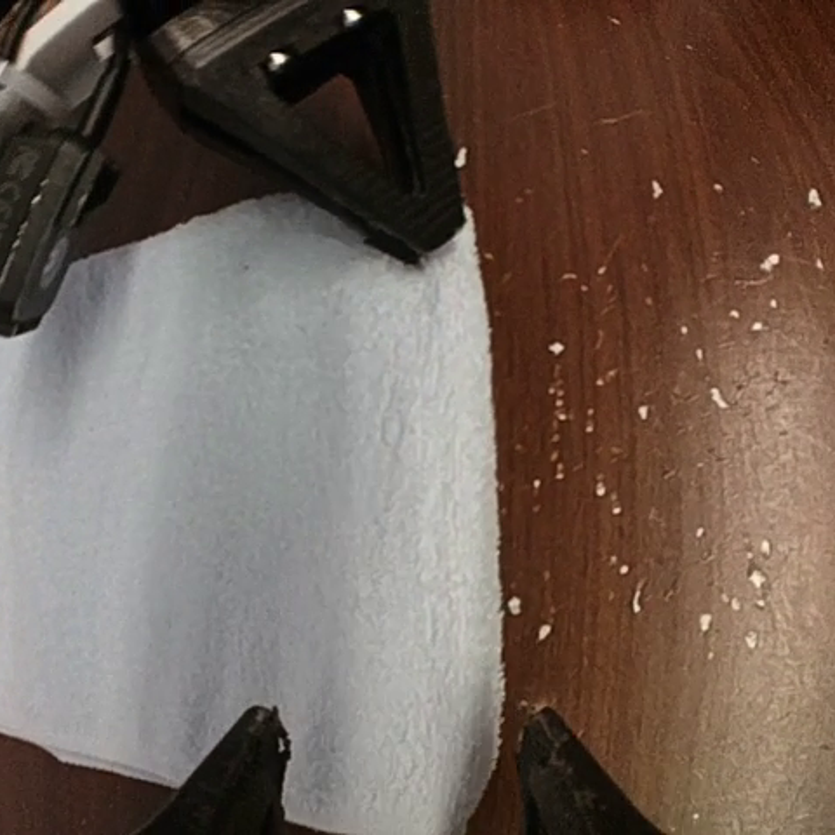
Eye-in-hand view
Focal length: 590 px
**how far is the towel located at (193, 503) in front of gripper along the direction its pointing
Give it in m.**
Close to 0.081 metres.

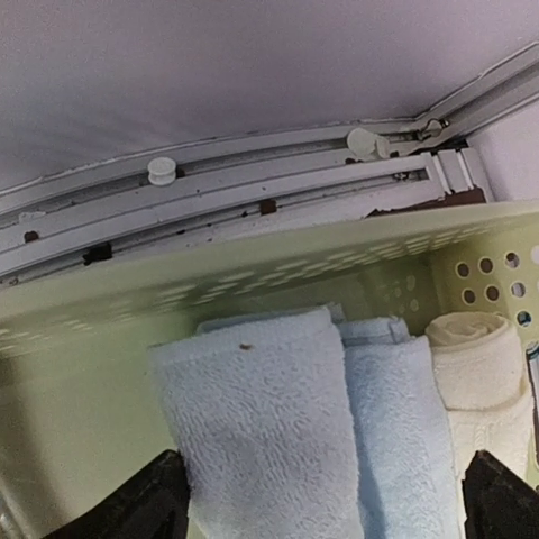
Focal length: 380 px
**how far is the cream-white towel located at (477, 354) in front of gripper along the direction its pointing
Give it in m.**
Close to 0.056 metres.

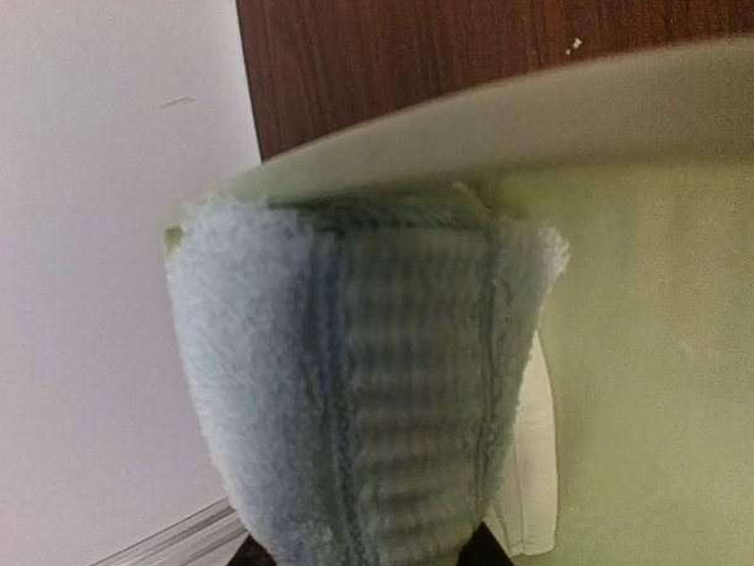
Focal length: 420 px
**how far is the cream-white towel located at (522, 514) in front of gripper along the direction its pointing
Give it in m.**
Close to 0.029 metres.

